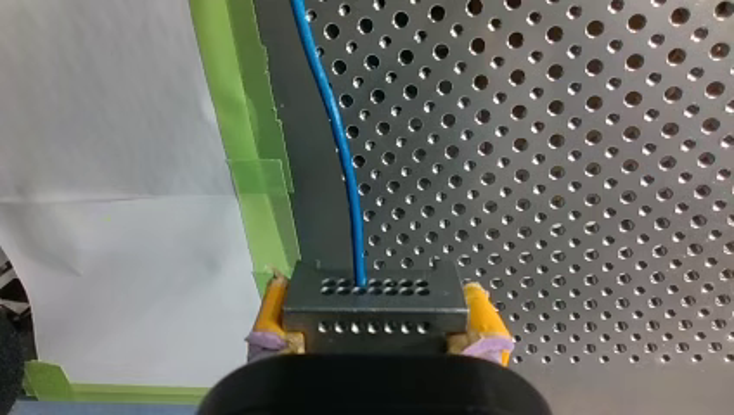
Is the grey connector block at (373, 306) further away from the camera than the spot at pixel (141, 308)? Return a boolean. False
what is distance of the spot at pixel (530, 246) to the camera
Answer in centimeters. 34.0 cm.
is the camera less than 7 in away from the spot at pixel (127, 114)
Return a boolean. False
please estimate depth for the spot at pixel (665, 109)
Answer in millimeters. 284 mm.
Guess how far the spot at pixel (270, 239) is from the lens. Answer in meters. 0.377 m.
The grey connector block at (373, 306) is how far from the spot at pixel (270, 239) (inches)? 10.8 in.
